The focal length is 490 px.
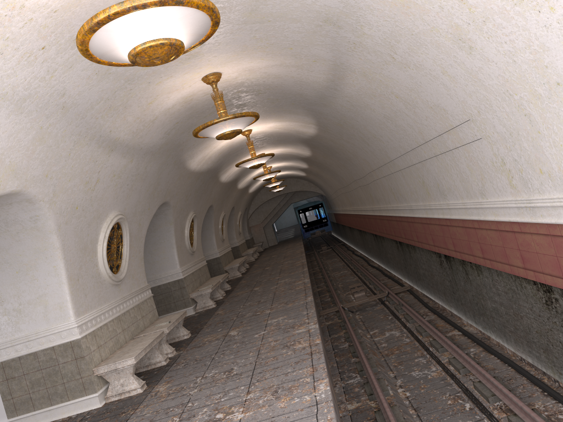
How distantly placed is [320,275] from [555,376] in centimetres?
1439

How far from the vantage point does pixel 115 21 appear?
304 cm

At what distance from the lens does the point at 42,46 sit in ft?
13.8

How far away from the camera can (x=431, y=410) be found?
6173mm

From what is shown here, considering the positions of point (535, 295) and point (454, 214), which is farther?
point (454, 214)

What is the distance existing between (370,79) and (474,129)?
1721 mm

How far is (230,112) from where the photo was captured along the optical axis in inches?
377

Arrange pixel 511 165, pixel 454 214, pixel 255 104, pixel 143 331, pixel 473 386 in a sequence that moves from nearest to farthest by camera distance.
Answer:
pixel 511 165
pixel 473 386
pixel 454 214
pixel 143 331
pixel 255 104

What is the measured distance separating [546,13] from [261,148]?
497 inches

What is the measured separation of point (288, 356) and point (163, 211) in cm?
661

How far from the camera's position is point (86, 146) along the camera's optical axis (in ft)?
20.5

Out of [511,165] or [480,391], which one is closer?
[511,165]

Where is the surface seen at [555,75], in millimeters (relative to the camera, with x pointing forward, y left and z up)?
(3533, -1982, 982)

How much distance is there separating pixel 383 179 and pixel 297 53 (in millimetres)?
5600

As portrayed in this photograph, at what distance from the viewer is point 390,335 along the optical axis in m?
9.74

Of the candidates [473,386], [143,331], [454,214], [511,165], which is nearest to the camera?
[511,165]

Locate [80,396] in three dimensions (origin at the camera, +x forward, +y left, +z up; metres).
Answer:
(6.65, 2.74, -2.53)

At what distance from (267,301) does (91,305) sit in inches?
181

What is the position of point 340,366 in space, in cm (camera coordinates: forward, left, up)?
(847, -102, -270)

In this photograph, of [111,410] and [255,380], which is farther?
[111,410]

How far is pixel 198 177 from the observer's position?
13.1 metres

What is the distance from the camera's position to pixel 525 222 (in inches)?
198

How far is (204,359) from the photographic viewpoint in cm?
752
